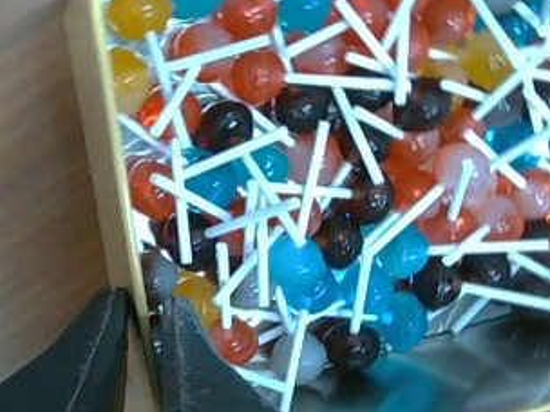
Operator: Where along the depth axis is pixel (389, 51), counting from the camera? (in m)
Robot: 0.169 meters
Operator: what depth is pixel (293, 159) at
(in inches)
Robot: 6.6 inches
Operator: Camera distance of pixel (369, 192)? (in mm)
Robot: 174 millimeters
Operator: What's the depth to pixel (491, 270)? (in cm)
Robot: 19.0 centimeters
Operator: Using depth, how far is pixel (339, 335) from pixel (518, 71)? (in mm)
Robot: 78 millimeters
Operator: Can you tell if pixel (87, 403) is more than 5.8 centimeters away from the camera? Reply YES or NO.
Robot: YES
